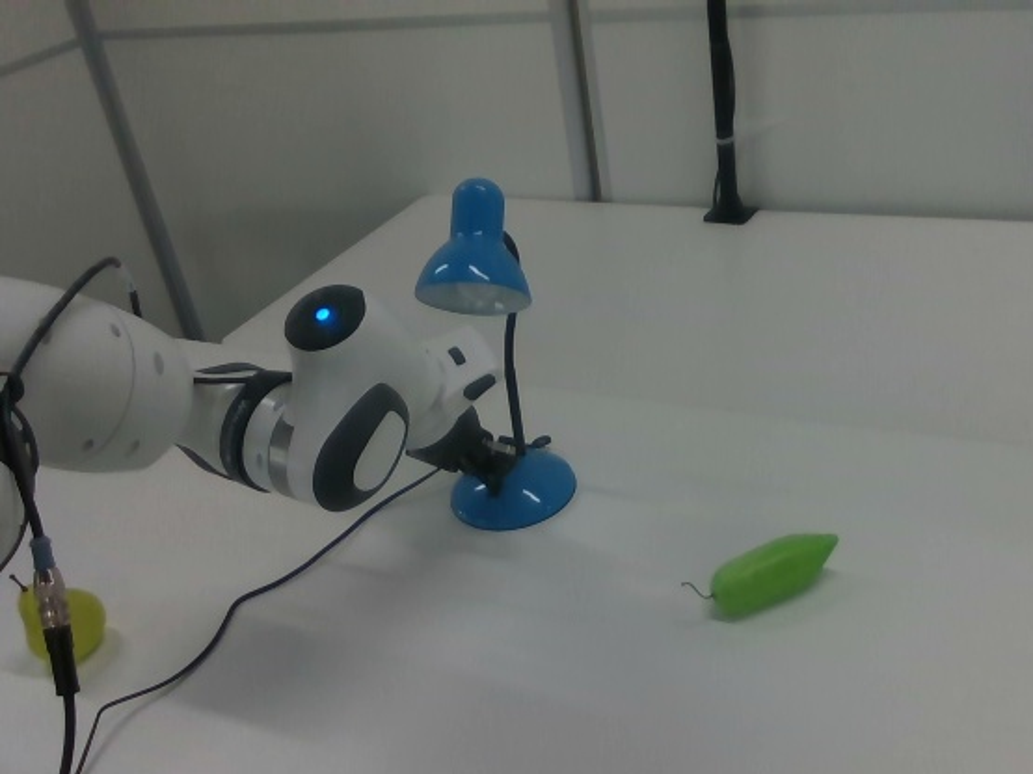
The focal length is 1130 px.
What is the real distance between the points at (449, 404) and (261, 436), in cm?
17.2
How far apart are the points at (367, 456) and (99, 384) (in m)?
0.27
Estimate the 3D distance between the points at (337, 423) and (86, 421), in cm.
24.9
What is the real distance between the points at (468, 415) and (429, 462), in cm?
6.0
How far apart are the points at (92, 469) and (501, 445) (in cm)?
45.9
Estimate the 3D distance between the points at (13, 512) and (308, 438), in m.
0.33
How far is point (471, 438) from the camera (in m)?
1.08
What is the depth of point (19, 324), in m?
0.63
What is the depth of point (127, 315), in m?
0.71
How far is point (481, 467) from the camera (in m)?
1.15
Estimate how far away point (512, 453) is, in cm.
111.4
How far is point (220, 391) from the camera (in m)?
0.93
